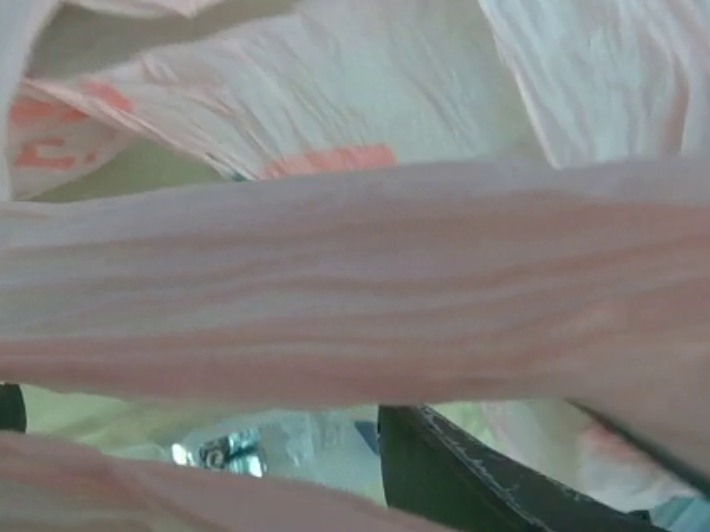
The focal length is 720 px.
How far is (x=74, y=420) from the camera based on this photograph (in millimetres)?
308

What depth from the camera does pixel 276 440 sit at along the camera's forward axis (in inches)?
14.77

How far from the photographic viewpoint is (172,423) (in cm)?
34.1

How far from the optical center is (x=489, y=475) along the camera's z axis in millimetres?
101

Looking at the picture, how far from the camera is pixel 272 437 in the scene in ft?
1.226
